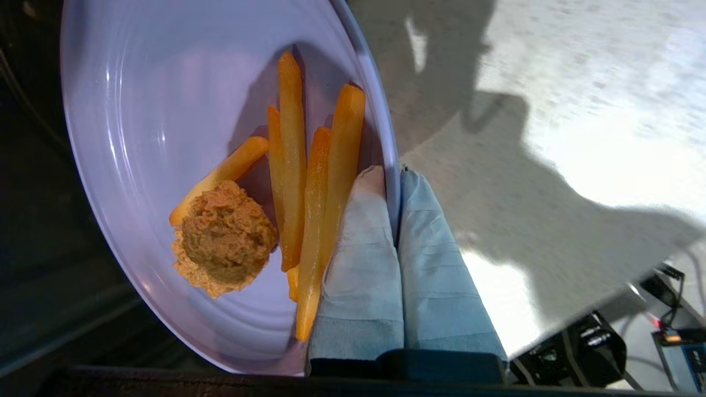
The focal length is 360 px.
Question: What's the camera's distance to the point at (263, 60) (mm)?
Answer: 159

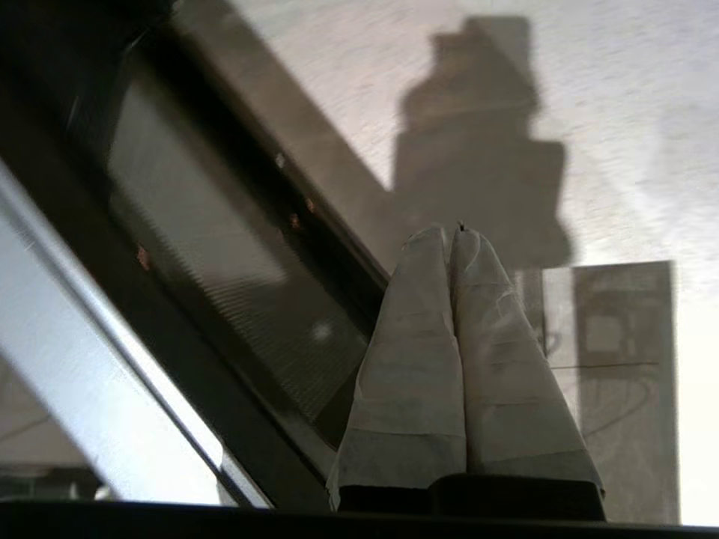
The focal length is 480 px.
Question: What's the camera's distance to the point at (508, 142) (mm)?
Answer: 353

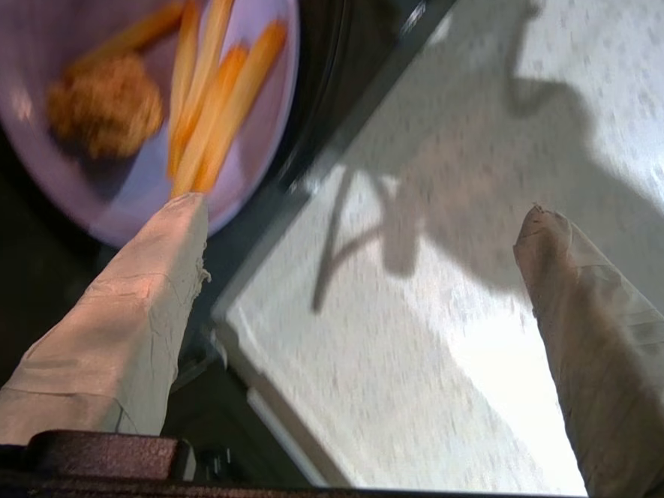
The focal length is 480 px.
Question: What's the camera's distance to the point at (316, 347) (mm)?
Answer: 306

